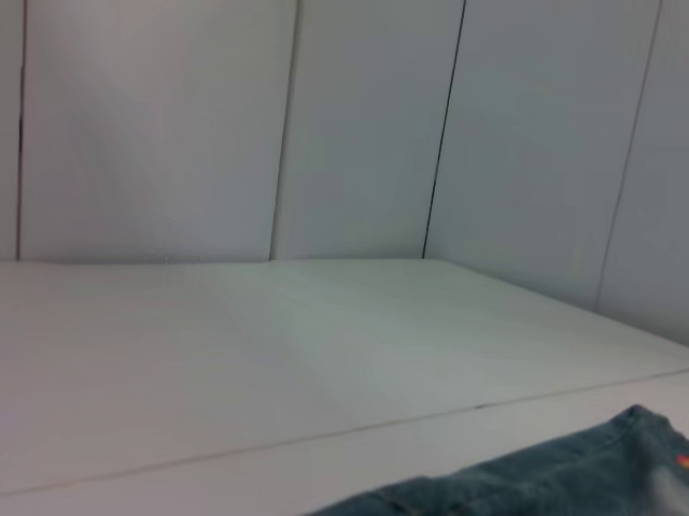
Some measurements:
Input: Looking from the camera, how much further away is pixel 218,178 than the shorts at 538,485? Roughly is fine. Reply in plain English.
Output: Subtracting the depth of the shorts at 538,485 from that of pixel 218,178 gives 58 centimeters.
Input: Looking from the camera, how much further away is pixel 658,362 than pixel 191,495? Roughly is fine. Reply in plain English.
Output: Subtracting the depth of pixel 191,495 from that of pixel 658,362 gives 43 centimeters.
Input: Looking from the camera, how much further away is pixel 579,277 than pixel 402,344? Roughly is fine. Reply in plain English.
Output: Subtracting the depth of pixel 402,344 from that of pixel 579,277 gives 34 centimeters.
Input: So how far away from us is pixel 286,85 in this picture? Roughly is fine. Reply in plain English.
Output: The range from the camera to pixel 286,85 is 109 centimeters.
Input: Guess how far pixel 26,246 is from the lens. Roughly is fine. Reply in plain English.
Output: In camera coordinates, pixel 26,246 has a depth of 92 centimeters.
